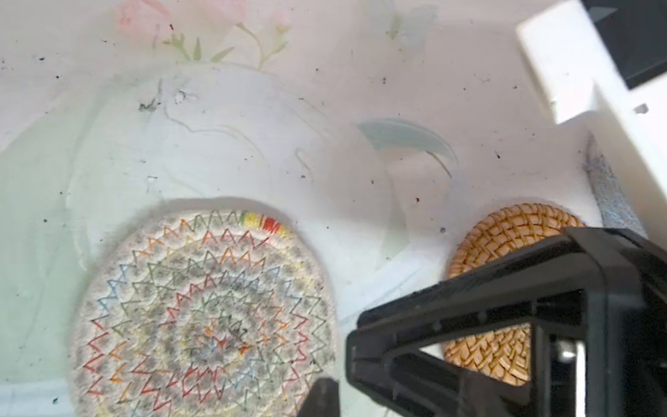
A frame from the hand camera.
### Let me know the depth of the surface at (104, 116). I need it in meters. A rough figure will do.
Estimated at 0.24 meters.

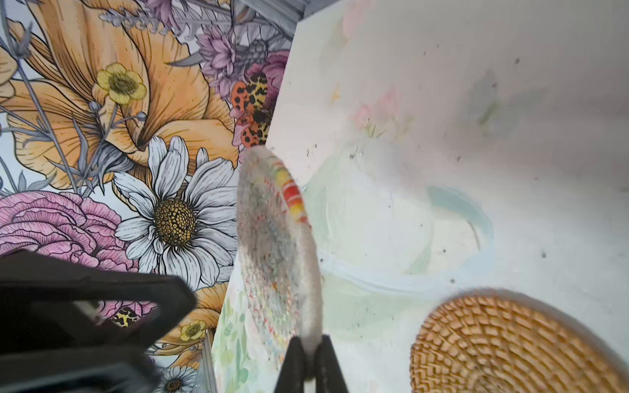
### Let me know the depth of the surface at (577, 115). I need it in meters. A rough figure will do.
Estimated at 0.13 meters.

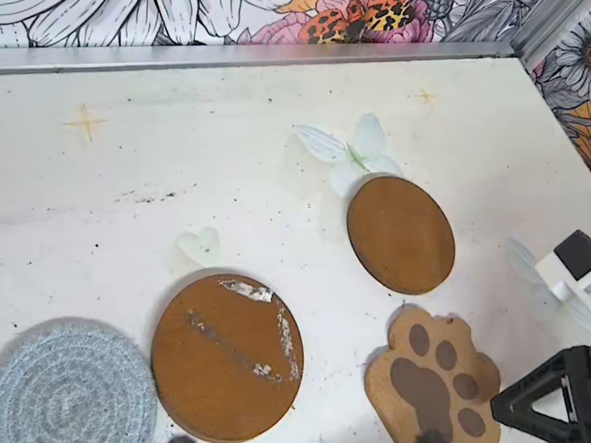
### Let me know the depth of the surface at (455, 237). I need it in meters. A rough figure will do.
Estimated at 0.54 meters.

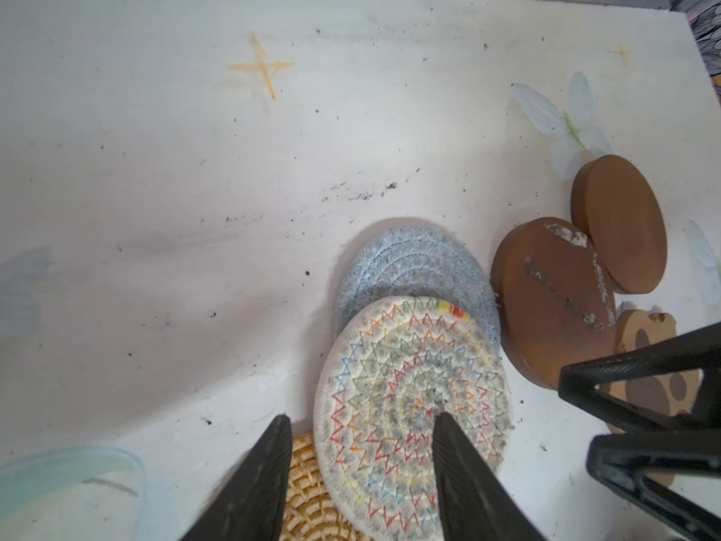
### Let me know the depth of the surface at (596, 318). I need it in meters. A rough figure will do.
Estimated at 0.22 meters.

